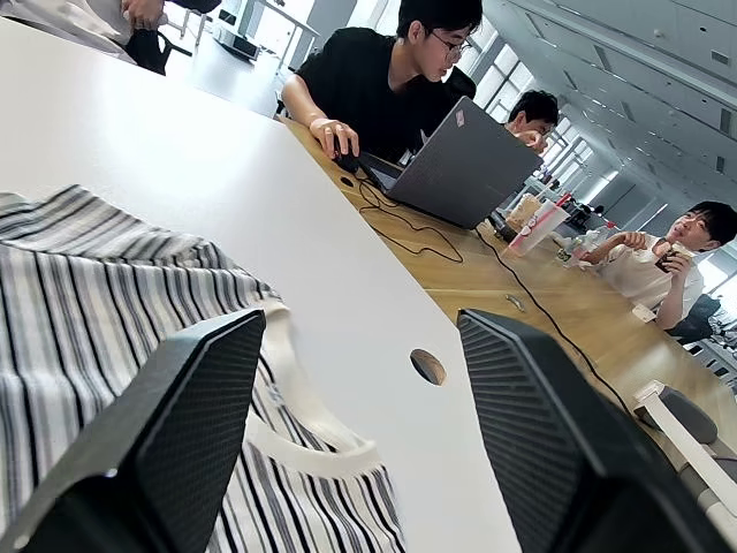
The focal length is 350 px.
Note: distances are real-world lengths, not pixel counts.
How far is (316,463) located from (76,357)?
0.488ft

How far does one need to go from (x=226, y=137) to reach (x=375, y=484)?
0.507 m

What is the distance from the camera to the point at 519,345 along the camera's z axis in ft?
0.235

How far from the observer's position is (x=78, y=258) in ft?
0.760

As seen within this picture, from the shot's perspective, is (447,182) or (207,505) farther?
(447,182)

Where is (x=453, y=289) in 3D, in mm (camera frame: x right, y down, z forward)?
(137, -12, 553)

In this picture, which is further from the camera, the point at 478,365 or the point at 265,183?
the point at 265,183

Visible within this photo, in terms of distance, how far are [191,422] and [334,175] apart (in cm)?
66.4

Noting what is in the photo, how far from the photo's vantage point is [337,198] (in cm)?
57.9

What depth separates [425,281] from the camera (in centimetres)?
52.2

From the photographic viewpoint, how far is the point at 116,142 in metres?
0.366

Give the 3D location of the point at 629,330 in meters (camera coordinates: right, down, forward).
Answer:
(0.769, 0.096, 1.024)

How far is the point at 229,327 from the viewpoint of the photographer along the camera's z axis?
82 millimetres

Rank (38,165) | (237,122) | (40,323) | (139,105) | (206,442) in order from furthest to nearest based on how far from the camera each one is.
(237,122)
(139,105)
(38,165)
(40,323)
(206,442)

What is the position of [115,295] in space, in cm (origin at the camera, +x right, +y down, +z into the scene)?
(-16.4, -0.1, 22.9)

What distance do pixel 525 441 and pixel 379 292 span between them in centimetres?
35.8

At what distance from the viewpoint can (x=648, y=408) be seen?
0.539 meters

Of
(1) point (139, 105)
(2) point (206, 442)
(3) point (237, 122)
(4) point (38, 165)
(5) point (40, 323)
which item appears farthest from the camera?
(3) point (237, 122)

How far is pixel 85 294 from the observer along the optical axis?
8.59 inches

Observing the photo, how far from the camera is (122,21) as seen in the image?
100.1 cm

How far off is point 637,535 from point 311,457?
202mm

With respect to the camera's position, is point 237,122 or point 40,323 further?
point 237,122

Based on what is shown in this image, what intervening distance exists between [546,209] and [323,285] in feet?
2.667
